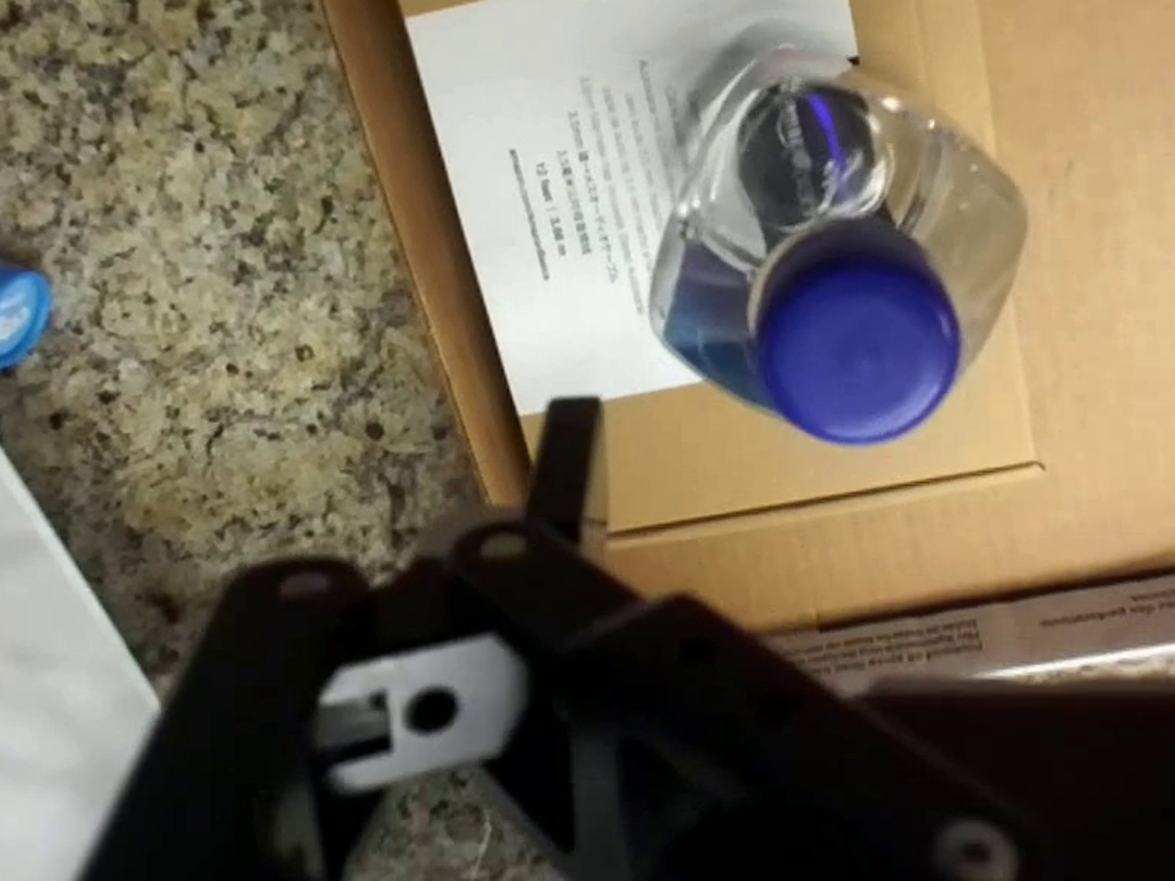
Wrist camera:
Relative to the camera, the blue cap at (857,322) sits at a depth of 16.9 cm.
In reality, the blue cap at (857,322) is 3.1 cm wide.
